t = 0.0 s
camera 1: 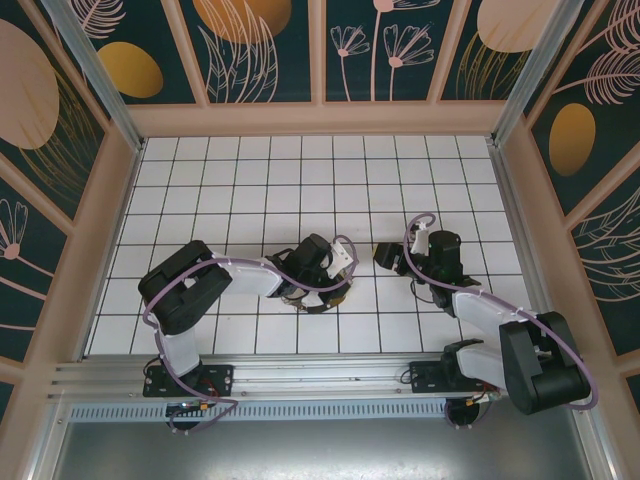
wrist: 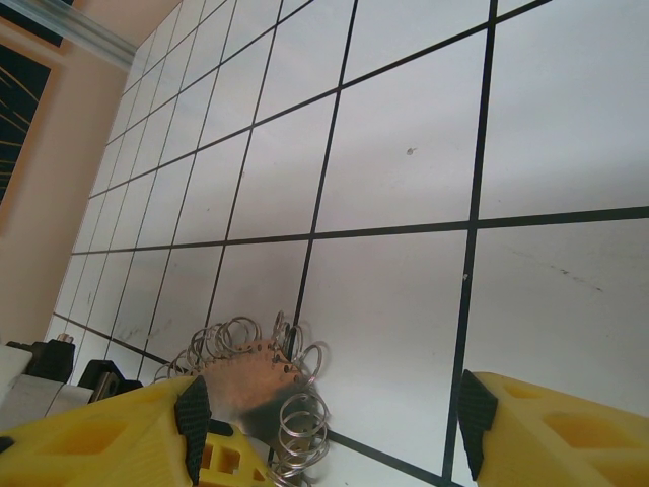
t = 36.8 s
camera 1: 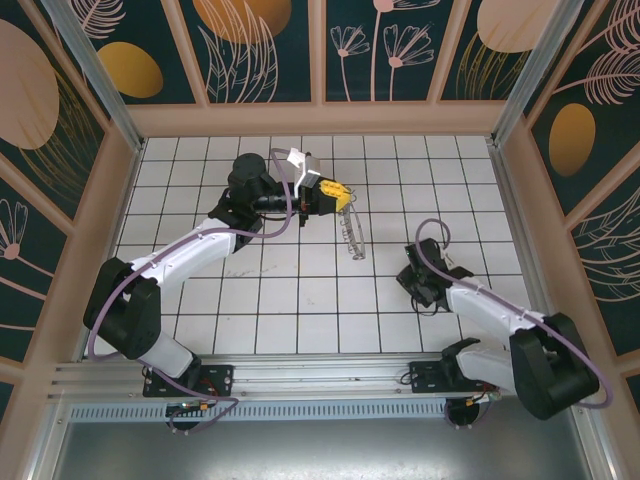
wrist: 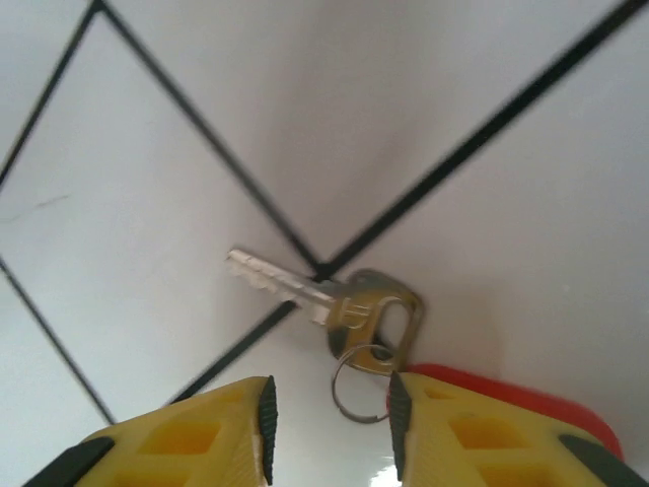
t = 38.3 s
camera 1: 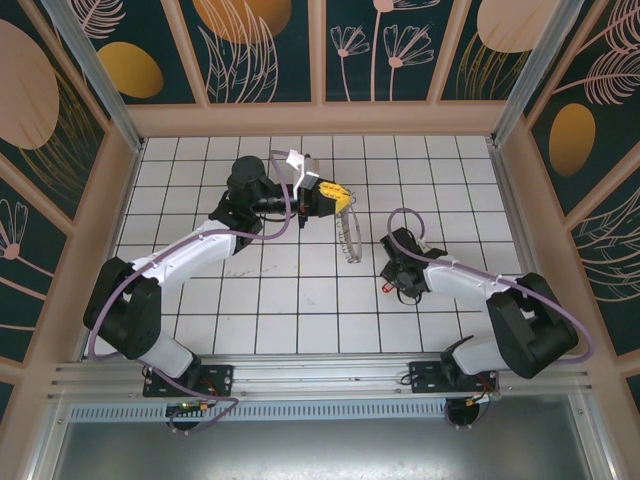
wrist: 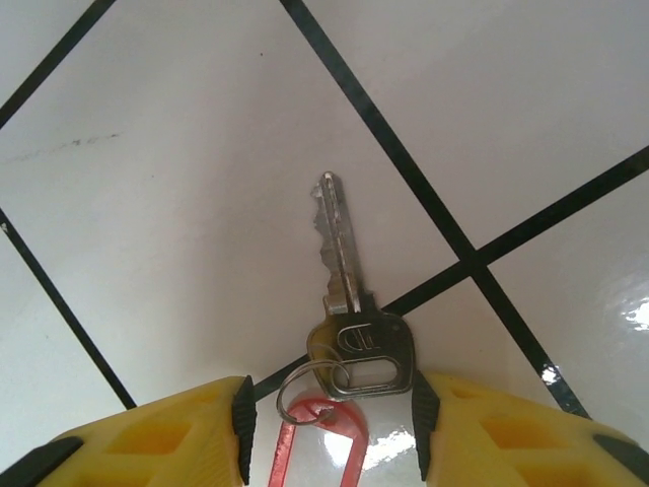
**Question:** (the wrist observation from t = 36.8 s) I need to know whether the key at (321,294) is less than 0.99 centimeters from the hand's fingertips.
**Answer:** no

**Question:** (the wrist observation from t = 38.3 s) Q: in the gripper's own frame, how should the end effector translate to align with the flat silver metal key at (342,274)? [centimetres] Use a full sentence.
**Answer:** Depth aside, aligning with the flat silver metal key at (342,274) needs a move of 0.2 centimeters right and 2.5 centimeters up.

